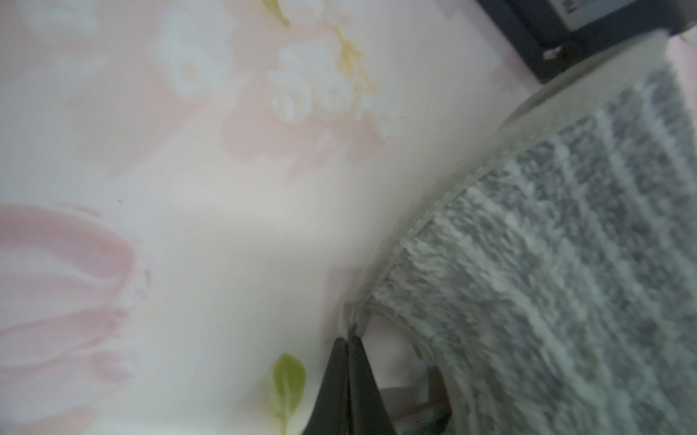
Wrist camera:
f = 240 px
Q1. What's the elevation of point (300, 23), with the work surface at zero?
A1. About 0 centimeters

